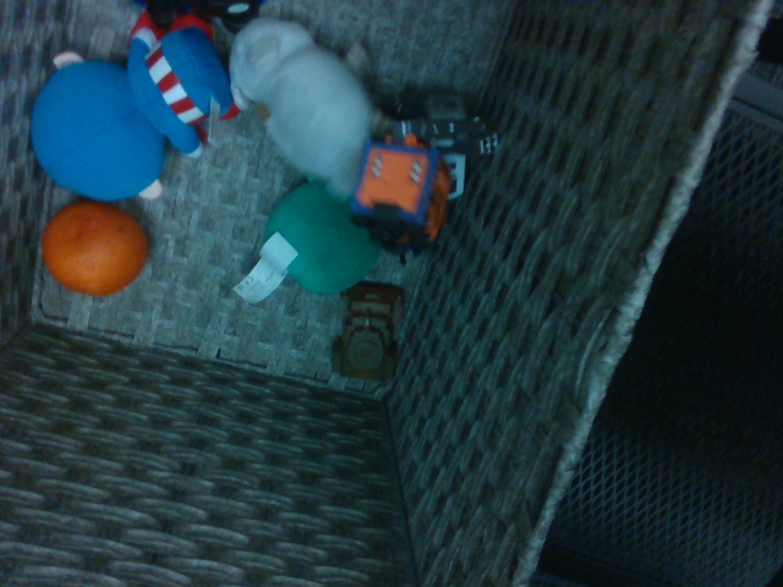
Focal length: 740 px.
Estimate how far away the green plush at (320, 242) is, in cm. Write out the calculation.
Actual size ≈ 7.9 cm
Endpoints: (285, 198), (353, 284)
Size in the image = sqrt((353 - 285)^2 + (284 - 198)^2) = 110 px
Distance from the camera = focal length * actual size / size in the image = 740 * 7.9 / 110 = 53.1 cm
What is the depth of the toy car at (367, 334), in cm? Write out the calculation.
Actual size ≈ 7.6 cm
Endpoints: (362, 378), (374, 284)
Size in the image = sqrt((374 - 362)^2 + (378 - 284)^2) = 95 px
Distance from the camera = focal length * actual size / size in the image = 740 * 7.6 / 95 = 59.2 cm
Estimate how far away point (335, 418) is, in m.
0.569
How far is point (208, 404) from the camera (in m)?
0.540
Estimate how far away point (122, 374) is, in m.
0.541
